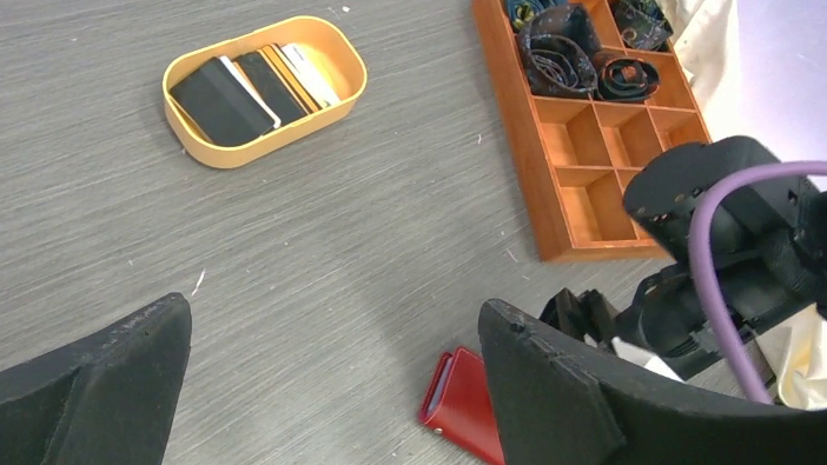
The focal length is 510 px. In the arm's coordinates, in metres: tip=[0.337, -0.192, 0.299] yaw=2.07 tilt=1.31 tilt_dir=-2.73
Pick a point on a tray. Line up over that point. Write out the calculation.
Tray: at (305, 30)
Spot straight below the gripper: (233, 409)
Gap right in the image ≈ 0.037 m
Gap up in the image ≈ 0.358 m
Image right, in the arm's axes = (cos(yaw), sin(yaw)) = (cos(2.07), sin(2.07)) = (-0.479, 0.878)
Image up, in the arm's axes = (-sin(yaw), cos(yaw)) = (-0.878, -0.479)
Move = gap right × image right + gap up × image up = 0.037 × (-0.479, 0.878) + 0.358 × (-0.878, -0.479) = (-0.332, -0.139) m
Target = tip + move = (0.337, -0.192) + (-0.332, -0.139) = (0.005, -0.331) m
Distance to move = √((-0.332)² + (-0.139)²) = 0.360 m
Lined up already (within 0.02 m)? 0.360 ≥ 0.02, so no
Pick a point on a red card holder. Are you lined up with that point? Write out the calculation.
Red card holder: at (457, 414)
Spot straight below the gripper: (233, 409)
Gap right in the image ≈ 0.183 m
Gap up in the image ≈ -0.002 m
Image right, in the arm's axes = (cos(yaw), sin(yaw)) = (cos(2.07), sin(2.07)) = (-0.479, 0.878)
Image up, in the arm's axes = (-sin(yaw), cos(yaw)) = (-0.878, -0.479)
Move = gap right × image right + gap up × image up = 0.183 × (-0.479, 0.878) + (-0.002) × (-0.878, -0.479) = (-0.086, 0.162) m
Target = tip + move = (0.337, -0.192) + (-0.086, 0.162) = (0.251, -0.030) m
Distance to move = √((-0.086)² + 0.162²) = 0.183 m
Lined up (within 0.02 m)? 0.183 ≥ 0.02, so no
